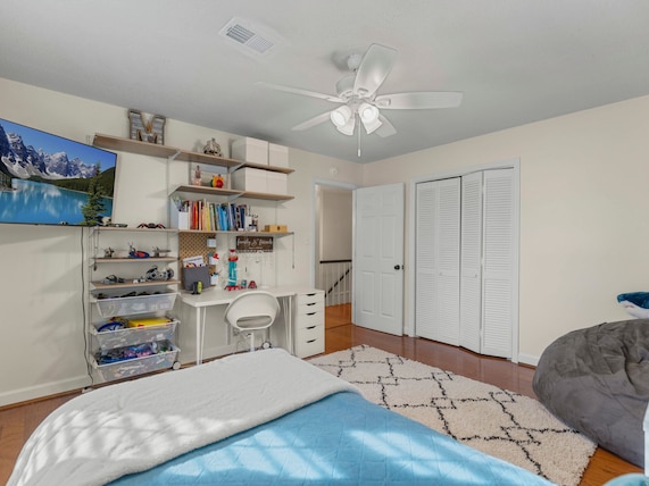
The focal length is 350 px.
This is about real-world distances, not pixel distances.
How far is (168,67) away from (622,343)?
12.0 ft

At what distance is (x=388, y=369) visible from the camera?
10.8 ft

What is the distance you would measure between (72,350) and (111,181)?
143 cm

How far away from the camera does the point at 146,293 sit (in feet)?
10.3

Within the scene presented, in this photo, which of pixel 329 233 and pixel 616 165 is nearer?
pixel 616 165

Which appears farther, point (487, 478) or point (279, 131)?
point (279, 131)

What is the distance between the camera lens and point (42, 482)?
38.1 inches

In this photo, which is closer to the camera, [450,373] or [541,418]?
[541,418]

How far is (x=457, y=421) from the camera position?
2310mm

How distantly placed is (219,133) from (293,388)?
304 centimetres

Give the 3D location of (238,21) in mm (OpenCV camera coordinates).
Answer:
(-462, -1195, 1889)

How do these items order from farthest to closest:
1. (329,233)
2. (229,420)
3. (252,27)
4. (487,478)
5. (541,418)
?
(329,233)
(541,418)
(252,27)
(229,420)
(487,478)

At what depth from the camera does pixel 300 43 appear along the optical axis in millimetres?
2090

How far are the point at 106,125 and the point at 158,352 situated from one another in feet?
6.57

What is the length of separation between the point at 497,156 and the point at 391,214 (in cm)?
148

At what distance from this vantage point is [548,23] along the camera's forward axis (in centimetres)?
183

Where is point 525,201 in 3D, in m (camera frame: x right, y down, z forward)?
(2.05, -0.42, 3.45)

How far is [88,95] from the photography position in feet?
9.56

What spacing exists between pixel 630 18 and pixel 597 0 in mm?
300

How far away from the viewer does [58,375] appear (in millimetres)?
2896

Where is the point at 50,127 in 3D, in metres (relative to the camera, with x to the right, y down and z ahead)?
(-2.16, -0.91, 2.84)

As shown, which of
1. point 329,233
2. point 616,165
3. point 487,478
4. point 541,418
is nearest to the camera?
point 487,478

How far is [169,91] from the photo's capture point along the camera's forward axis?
9.14 feet
